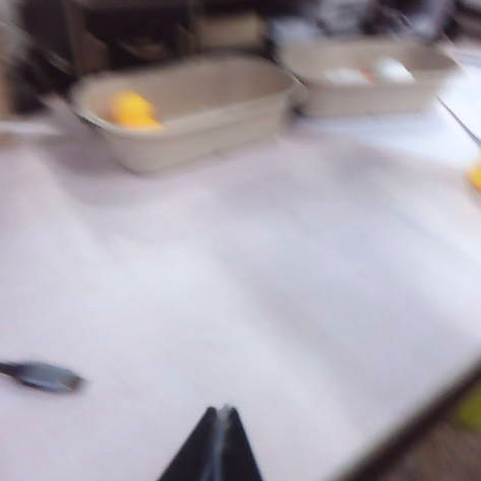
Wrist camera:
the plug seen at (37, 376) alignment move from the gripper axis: 10.1 cm to the left / 8.4 cm down.
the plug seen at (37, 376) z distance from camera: 21.9 cm.
